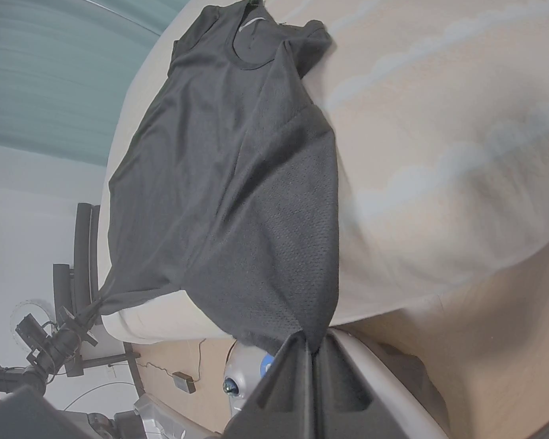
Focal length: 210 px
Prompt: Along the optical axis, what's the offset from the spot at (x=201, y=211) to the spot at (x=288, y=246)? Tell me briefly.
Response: Around -7.9 cm, I think.

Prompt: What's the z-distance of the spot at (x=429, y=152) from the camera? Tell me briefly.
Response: Roughly 8.4 cm.

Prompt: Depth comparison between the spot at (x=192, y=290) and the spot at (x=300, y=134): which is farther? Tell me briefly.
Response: It would be the spot at (x=192, y=290).

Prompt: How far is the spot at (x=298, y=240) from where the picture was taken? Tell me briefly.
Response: The spot at (x=298, y=240) sits about 10.9 cm away.

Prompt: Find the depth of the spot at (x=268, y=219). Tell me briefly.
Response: I'd say 12.5 cm.

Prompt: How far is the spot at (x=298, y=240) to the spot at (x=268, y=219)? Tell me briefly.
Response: About 2.6 cm, straight-line.

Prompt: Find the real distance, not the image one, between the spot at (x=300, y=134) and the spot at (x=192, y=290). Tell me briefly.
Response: I get 16.3 cm.

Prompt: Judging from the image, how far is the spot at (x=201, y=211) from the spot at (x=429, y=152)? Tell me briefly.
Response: roughly 18.3 cm

